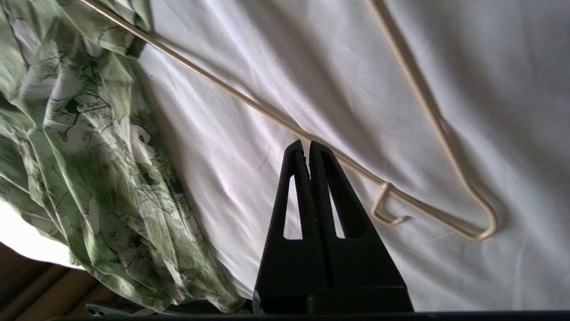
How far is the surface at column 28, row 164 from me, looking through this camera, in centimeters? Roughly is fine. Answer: approximately 36 cm
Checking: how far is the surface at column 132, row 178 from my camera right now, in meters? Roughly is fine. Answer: approximately 0.29 m
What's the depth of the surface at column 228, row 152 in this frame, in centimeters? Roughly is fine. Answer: approximately 23 cm
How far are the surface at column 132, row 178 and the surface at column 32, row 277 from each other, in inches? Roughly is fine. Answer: approximately 56 in
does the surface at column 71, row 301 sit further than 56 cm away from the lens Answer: yes
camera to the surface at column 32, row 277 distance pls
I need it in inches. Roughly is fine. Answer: approximately 48 in
